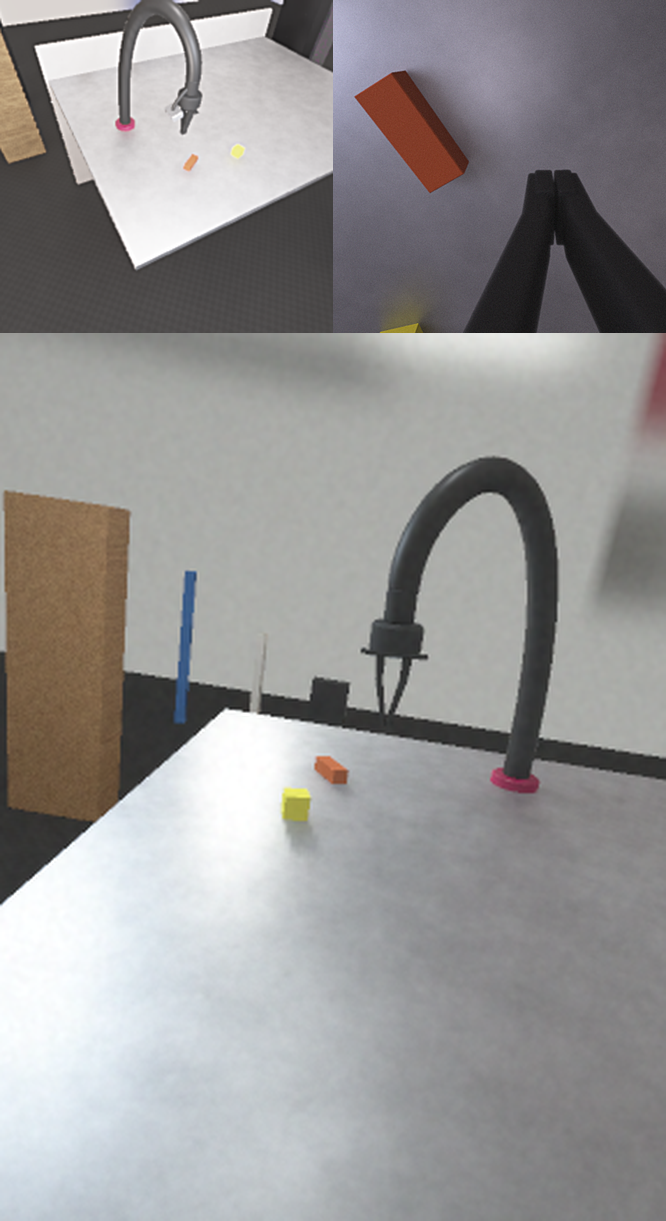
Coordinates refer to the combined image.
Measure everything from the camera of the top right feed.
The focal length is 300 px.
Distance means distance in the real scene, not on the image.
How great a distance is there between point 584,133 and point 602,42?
0.062 meters

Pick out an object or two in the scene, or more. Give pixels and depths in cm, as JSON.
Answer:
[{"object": "block", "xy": [414, 129], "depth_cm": 19.4}]

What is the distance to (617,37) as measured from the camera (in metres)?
0.191

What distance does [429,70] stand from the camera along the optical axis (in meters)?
0.205

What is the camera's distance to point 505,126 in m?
0.216

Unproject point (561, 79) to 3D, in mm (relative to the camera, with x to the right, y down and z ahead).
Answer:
(42, -59, 203)

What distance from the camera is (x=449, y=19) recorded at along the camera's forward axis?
7.63 inches

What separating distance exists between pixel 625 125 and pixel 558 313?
183 millimetres

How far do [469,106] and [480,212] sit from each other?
0.083 meters

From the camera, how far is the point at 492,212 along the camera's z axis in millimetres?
241

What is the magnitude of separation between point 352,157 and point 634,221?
0.223m

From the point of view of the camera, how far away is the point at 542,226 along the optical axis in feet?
0.279

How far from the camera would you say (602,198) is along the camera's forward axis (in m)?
0.232

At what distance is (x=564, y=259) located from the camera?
0.832 ft

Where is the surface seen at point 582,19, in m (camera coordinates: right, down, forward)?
(0.054, -0.094, 0.189)
